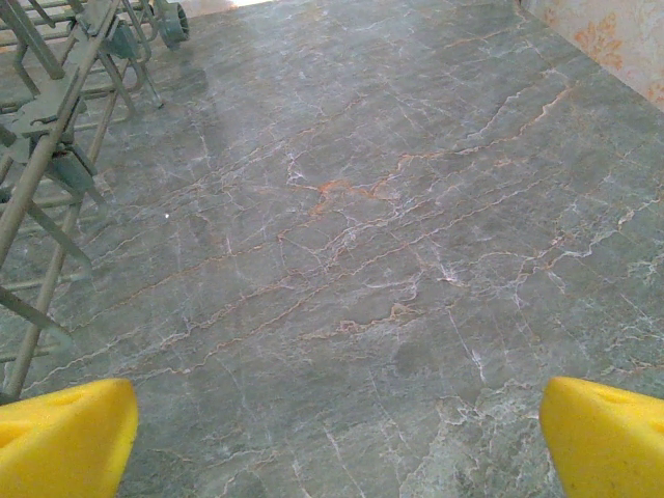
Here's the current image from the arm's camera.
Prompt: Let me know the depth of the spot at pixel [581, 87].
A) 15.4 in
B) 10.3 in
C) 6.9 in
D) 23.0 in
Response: B) 10.3 in

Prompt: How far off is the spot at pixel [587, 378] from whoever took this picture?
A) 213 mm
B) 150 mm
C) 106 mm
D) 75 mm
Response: B) 150 mm

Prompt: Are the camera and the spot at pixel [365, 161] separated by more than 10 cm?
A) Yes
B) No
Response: A) Yes

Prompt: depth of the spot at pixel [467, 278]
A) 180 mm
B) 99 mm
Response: A) 180 mm

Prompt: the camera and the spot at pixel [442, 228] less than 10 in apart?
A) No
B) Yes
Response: B) Yes

